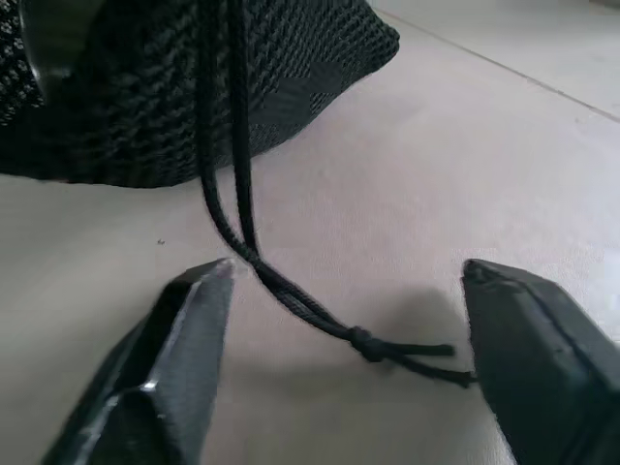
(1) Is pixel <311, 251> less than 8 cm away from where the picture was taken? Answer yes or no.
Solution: no
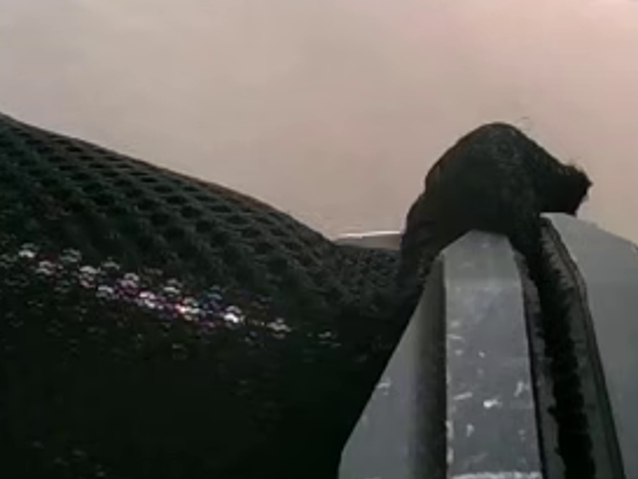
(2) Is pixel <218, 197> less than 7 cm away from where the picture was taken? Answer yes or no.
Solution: no
